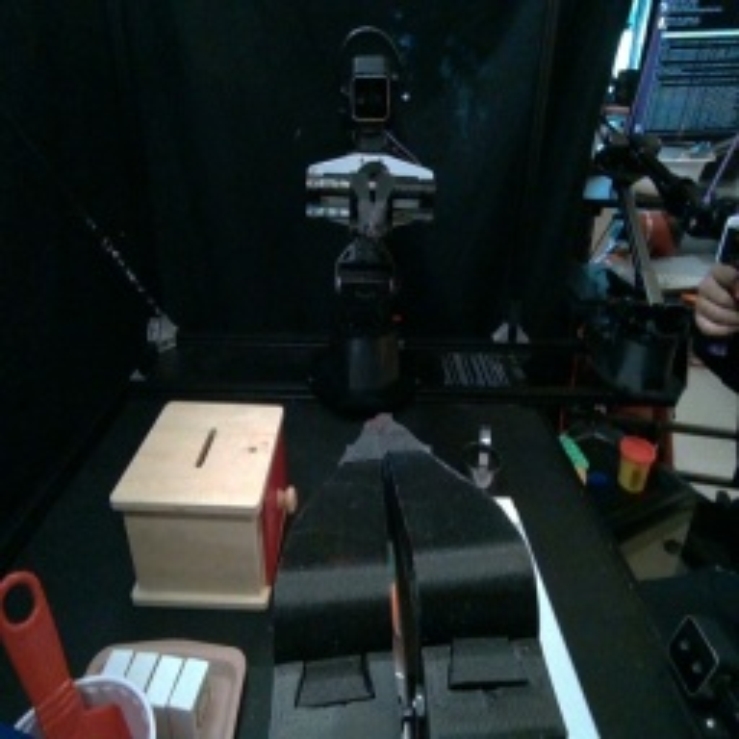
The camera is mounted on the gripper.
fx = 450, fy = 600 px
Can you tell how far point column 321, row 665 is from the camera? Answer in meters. 0.070 meters
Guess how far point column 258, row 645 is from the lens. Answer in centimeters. 6.9 centimeters
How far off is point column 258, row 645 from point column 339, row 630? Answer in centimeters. 1.2 centimeters
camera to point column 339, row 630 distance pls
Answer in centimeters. 7.0 centimeters
